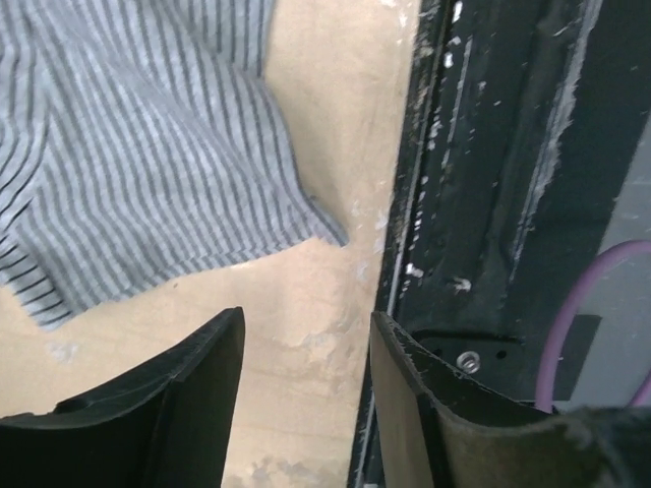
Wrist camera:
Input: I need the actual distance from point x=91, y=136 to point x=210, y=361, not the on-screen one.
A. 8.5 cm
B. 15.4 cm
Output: B. 15.4 cm
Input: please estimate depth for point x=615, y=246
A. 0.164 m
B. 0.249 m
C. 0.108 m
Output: B. 0.249 m
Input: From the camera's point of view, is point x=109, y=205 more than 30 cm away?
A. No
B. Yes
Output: A. No
